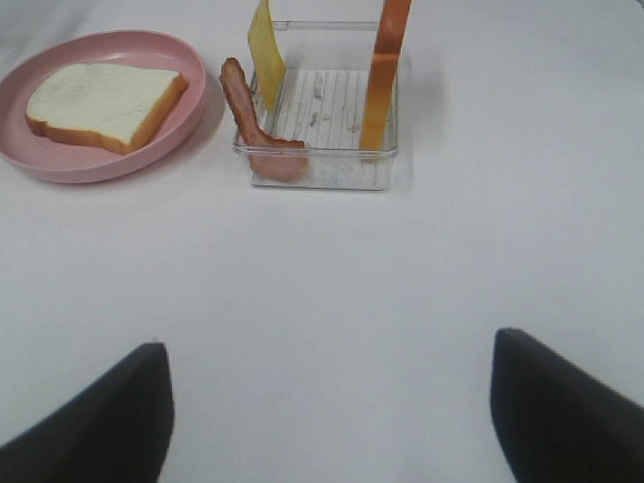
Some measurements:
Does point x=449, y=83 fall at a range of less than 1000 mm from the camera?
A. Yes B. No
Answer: A.
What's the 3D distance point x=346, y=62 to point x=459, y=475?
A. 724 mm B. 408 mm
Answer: B.
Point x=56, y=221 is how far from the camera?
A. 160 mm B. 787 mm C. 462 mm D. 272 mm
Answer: C.
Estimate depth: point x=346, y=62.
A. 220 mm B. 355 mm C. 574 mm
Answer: C.
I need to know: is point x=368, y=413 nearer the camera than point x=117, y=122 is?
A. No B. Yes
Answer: B.
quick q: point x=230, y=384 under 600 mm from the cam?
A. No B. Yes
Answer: B.
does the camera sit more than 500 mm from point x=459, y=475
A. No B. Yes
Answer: A.
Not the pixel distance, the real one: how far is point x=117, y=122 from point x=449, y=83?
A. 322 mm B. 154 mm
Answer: A.
